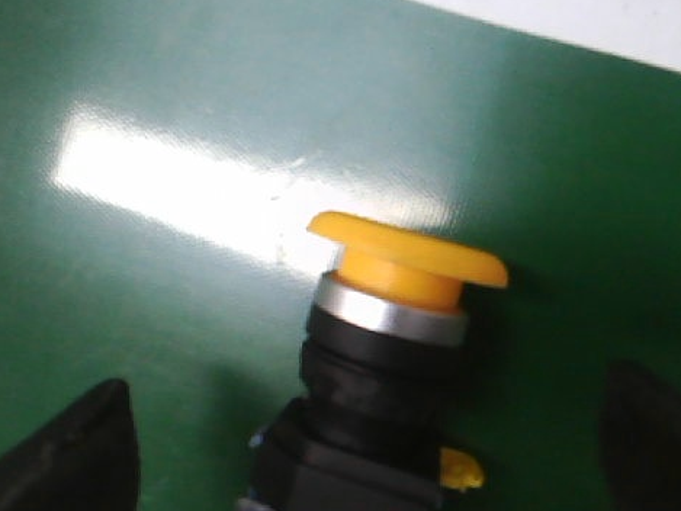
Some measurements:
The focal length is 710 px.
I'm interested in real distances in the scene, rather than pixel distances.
The estimated distance from the point at (449, 100) to the point at (241, 195) is 50 mm.
In this image, the depth of the point at (484, 479) is roughly 151 mm.
The point at (243, 235) has a depth from the camera of 159 mm.
